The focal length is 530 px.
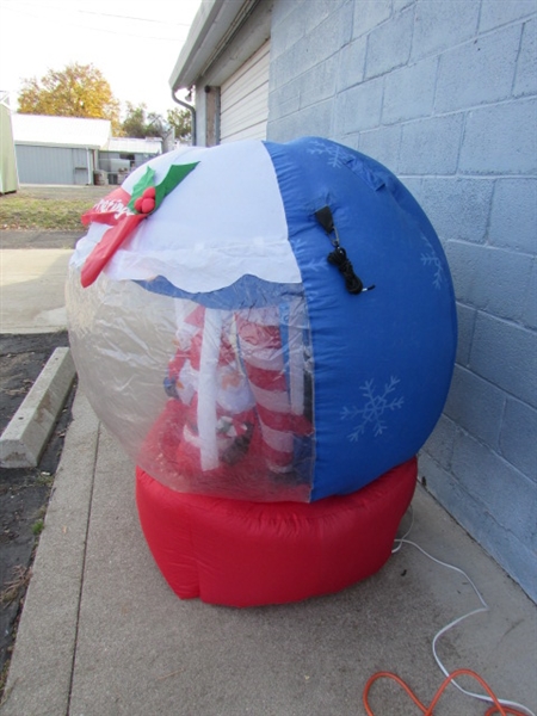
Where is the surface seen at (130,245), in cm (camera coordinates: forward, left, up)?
(157, 41, 34)

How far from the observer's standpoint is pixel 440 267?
1.70 metres

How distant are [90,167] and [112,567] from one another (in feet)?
140

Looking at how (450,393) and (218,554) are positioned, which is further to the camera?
(450,393)

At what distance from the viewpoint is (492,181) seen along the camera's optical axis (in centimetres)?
195

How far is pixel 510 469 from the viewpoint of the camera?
198cm

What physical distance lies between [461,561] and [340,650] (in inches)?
26.5

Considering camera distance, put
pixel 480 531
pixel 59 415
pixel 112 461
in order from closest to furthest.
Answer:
1. pixel 480 531
2. pixel 112 461
3. pixel 59 415

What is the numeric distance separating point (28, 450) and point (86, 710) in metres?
1.59

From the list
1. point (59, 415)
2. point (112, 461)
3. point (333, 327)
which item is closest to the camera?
point (333, 327)

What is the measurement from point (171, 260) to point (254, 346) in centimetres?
34

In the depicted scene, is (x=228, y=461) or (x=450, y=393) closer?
(x=228, y=461)

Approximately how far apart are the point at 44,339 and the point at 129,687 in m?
3.88

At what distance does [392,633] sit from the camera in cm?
176

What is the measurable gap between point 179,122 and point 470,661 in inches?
2640

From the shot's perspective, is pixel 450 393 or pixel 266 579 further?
pixel 450 393

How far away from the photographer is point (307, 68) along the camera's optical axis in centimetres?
360

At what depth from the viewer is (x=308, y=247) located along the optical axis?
1.44m

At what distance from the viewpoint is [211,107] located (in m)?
7.72

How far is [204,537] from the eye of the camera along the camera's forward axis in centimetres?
170

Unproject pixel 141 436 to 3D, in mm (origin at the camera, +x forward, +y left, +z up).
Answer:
(1646, 397, -244)

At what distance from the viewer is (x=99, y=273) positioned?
1.59 meters

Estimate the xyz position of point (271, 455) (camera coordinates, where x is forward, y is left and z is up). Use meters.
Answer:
(1.51, -0.01, -0.28)
